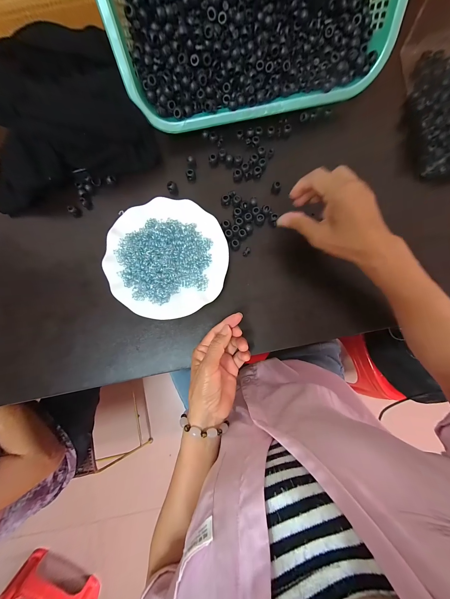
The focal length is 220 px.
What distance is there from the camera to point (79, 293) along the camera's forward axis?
0.341 m

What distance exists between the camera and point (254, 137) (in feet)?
1.204

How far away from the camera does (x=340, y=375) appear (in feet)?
1.686

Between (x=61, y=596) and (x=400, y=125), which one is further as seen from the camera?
(x=61, y=596)

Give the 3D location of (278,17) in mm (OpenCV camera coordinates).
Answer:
(78, -412, 319)

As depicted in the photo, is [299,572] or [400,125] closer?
[299,572]

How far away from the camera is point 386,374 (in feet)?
1.982

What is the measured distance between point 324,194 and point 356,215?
44 millimetres

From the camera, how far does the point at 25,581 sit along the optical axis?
32.32 inches

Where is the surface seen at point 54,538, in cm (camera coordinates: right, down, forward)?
(-71.1, 99.8, 91.0)

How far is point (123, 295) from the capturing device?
1.073ft

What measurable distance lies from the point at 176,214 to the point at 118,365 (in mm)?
252

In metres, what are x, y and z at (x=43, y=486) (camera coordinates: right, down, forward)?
(-0.445, 0.460, 0.536)

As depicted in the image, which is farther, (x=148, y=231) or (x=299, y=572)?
(x=148, y=231)

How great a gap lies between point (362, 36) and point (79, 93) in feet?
1.398

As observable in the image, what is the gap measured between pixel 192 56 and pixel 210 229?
0.238 meters

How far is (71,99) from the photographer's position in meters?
0.314

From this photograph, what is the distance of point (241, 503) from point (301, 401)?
167mm

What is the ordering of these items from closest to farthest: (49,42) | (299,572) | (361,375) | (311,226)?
(299,572) → (311,226) → (49,42) → (361,375)

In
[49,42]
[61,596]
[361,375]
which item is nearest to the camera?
[49,42]

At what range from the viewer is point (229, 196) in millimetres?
358

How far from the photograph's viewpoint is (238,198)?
35.9 centimetres

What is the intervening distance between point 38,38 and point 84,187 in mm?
204
